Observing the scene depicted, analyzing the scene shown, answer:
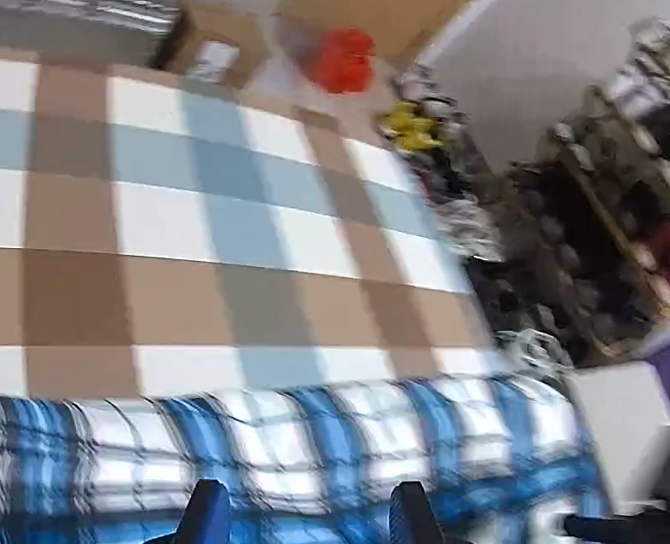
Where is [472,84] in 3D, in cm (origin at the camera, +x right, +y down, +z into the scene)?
(62.8, -87.8, 227.2)

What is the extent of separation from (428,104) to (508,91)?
1.527 feet

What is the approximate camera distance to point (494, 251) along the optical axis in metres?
1.584

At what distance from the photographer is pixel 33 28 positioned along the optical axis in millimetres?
967

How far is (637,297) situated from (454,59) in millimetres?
1476

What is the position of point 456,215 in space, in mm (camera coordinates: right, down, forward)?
(368, -180, 1581)

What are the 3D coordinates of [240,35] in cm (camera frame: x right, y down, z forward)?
(-23.4, -63.4, 128.1)

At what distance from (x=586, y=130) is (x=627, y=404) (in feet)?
3.942

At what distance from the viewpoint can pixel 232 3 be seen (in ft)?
4.459

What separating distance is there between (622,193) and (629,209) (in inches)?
2.21

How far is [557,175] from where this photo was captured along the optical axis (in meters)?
1.667

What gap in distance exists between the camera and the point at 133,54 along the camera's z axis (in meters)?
1.141

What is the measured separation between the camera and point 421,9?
84.80 inches

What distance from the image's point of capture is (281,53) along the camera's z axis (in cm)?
176.1

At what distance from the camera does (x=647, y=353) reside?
4.385 feet

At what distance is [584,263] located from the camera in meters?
1.546
